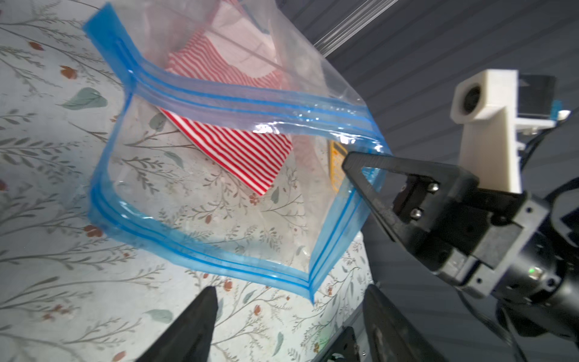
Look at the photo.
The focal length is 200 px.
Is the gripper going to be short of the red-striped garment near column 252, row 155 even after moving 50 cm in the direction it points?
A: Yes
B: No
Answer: B
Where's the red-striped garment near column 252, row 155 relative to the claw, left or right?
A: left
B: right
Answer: A
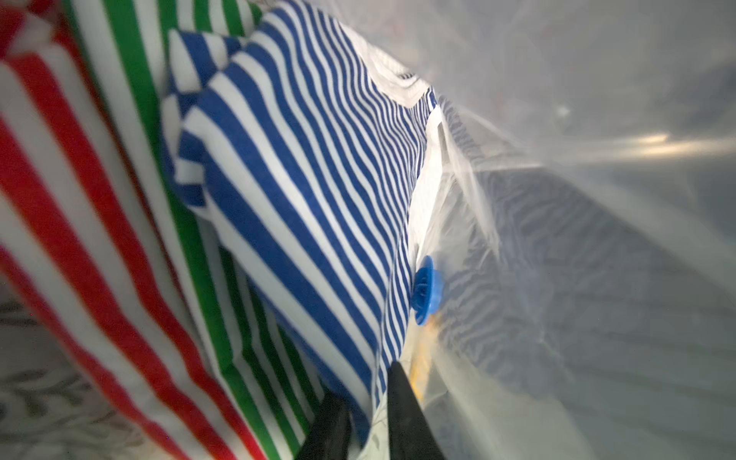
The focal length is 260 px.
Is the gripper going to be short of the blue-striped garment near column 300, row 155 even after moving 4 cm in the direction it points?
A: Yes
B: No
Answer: B
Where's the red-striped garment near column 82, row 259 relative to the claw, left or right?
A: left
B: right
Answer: A
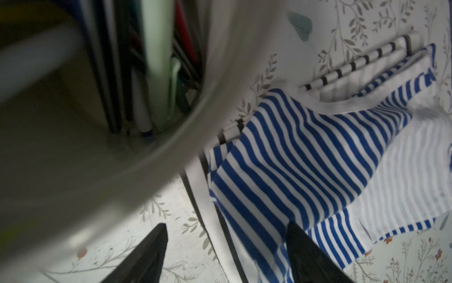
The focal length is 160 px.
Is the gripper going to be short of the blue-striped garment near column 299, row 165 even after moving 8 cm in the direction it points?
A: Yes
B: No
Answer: B
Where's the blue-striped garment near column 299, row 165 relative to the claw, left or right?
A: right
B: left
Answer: A
